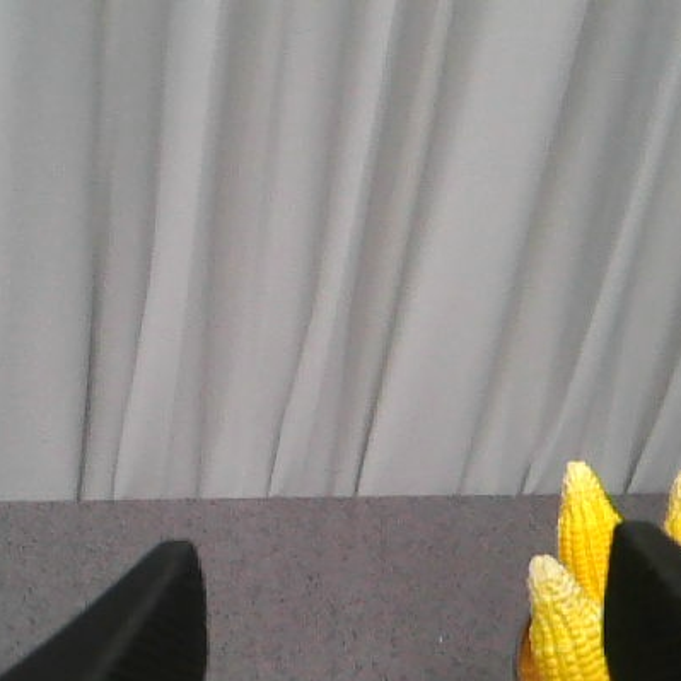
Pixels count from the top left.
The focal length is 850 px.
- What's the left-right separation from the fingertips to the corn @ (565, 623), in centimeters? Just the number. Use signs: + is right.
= +7.3
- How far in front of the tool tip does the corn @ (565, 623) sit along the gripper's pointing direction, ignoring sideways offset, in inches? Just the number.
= 7.7
